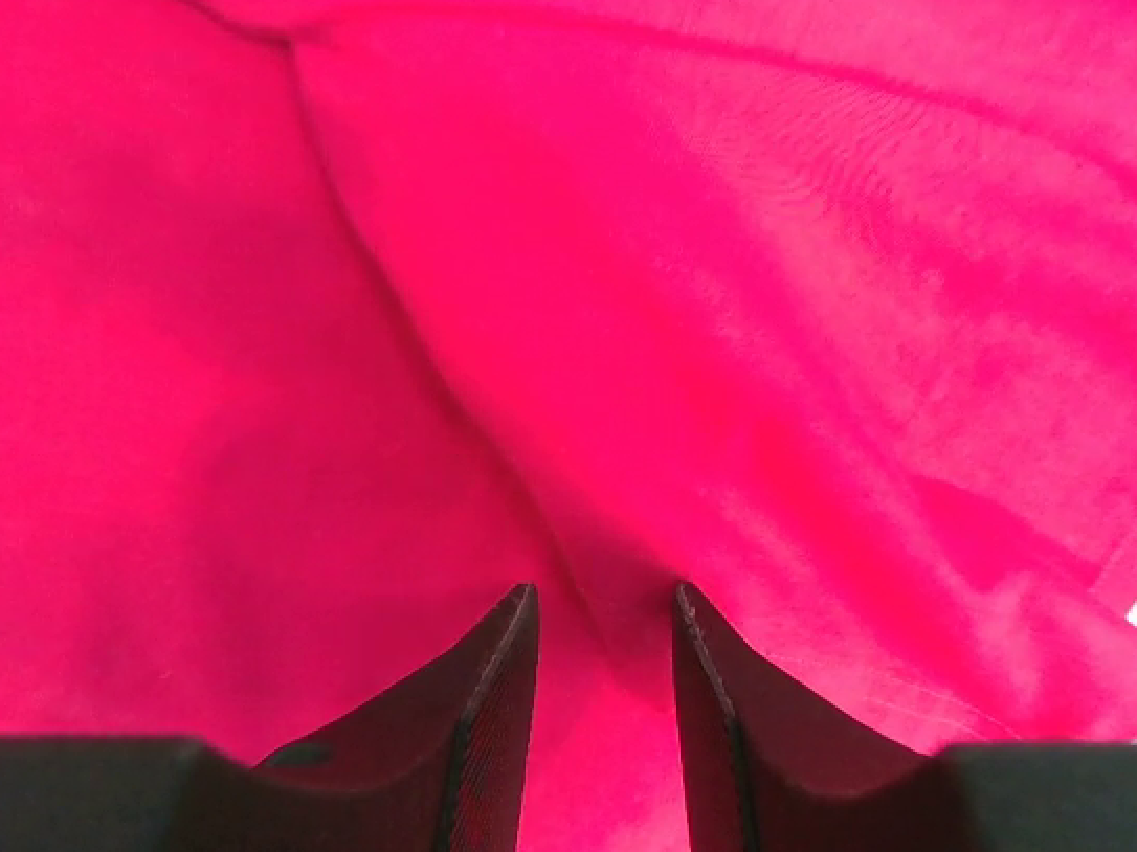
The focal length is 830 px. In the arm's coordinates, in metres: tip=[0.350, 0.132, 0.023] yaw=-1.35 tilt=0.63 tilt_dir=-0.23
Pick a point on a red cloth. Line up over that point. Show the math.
Red cloth: at (369, 304)
Where the gripper would land: (595, 593)
Offset right in the image ≈ -0.036 m
Offset up in the image ≈ 0.053 m
Image right, in the arm's axes = (cos(yaw), sin(yaw)) = (cos(-1.35), sin(-1.35)) = (0.219, -0.976)
Image up, in the arm's axes = (-sin(yaw), cos(yaw)) = (0.976, 0.219)
Move = offset right · image right + offset up · image up = -0.036 · (0.219, -0.976) + 0.053 · (0.976, 0.219) = (0.044, 0.047) m
Goal = tip + move = (0.350, 0.132) + (0.044, 0.047) = (0.394, 0.179) m
Length of the move = √(0.044² + 0.047²) = 0.064 m
Lined up before the move (within 0.02 m)? 0.064 ≥ 0.02, so no
